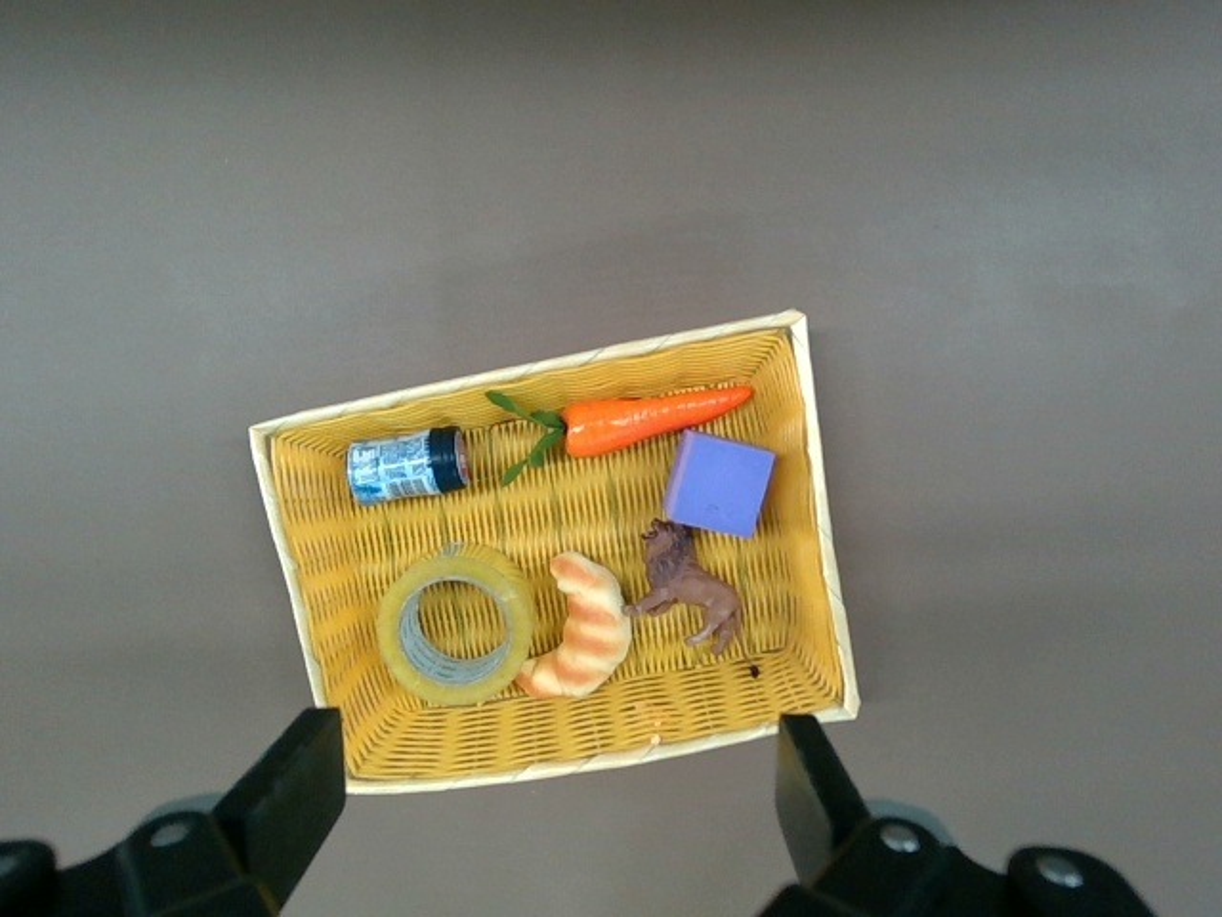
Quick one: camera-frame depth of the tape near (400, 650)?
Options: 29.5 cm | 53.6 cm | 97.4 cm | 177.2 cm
53.6 cm

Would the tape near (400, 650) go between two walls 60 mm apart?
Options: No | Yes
No

